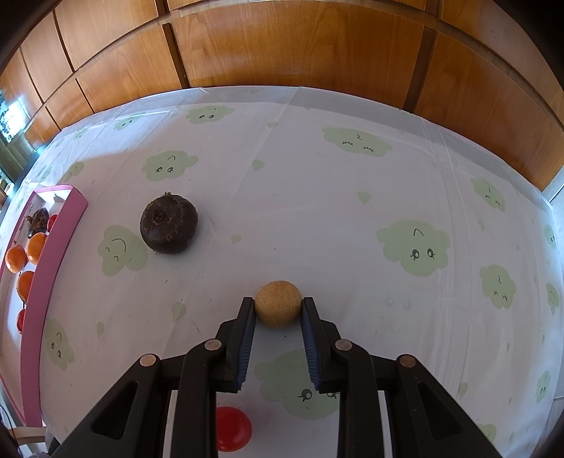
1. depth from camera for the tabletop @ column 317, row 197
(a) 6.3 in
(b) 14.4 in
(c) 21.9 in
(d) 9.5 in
a
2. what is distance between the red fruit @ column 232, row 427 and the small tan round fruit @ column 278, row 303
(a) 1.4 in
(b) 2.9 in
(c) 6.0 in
b
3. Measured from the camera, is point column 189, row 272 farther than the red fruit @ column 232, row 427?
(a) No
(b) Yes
b
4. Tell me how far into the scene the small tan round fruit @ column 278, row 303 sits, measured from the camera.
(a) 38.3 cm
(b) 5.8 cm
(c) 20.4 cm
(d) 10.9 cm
d
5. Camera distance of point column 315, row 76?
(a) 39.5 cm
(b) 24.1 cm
b
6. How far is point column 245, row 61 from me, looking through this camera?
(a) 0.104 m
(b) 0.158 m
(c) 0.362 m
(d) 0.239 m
d
